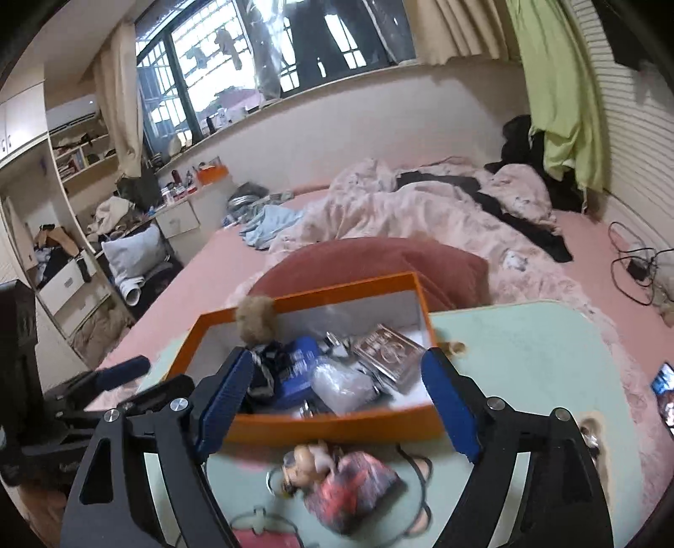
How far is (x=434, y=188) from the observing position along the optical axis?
1.882 ft

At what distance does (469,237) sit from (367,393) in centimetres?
39.2

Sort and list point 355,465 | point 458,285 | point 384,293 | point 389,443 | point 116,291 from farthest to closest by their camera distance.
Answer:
point 116,291, point 458,285, point 384,293, point 389,443, point 355,465

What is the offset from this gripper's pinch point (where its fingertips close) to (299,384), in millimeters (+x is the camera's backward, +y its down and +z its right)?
(-81, 51, -32)

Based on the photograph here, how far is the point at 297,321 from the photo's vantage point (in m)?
0.26

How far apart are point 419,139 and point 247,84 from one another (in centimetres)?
123.8

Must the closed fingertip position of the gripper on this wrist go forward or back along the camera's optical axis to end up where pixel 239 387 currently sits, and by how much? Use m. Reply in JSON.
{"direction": "back", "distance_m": 0.038}

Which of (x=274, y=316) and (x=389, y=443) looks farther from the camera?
(x=274, y=316)

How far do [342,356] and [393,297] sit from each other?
0.07 metres

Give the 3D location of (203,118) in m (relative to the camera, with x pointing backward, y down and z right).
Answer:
(-1.380, -1.156, -0.926)

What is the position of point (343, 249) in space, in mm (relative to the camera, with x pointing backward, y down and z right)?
(-359, -47, 11)

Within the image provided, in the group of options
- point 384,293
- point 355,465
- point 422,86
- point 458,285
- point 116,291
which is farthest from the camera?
point 116,291

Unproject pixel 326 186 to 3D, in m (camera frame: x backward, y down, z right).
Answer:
(-1.350, -0.525, -0.048)

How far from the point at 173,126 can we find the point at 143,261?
1.15 metres

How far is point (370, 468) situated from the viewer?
0.433 ft

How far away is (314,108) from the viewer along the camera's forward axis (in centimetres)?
111.5

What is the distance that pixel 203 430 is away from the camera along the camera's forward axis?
6.2 centimetres

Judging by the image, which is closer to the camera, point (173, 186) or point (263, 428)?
point (263, 428)

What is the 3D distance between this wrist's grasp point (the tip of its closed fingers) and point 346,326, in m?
0.12

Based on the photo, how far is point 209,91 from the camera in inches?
53.57

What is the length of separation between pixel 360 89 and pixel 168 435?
1.38 metres

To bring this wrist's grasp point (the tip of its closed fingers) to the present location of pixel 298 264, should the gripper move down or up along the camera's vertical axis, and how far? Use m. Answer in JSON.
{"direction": "up", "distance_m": 0.062}

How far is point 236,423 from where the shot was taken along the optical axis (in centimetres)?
15.1

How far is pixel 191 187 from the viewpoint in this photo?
1298mm

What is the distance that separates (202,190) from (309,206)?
0.96 metres

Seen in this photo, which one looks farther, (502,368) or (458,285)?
(458,285)

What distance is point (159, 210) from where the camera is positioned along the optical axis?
1.30 metres
